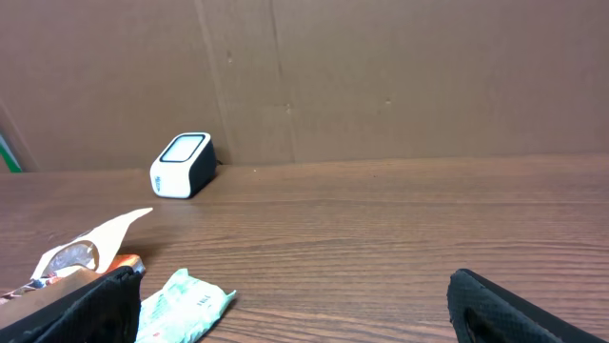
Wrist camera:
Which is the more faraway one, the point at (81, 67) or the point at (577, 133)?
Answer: It's the point at (81, 67).
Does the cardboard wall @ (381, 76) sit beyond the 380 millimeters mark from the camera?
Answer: yes
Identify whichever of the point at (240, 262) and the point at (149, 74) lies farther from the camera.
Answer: The point at (149, 74) is further.
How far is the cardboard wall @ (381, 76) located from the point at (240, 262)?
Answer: About 401 millimeters, straight-line.
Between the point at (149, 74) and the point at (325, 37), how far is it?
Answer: About 388 millimeters apart.
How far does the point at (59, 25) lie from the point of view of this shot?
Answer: The depth is 661 millimeters.
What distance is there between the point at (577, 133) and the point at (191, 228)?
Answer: Roughly 668 millimeters in a straight line.
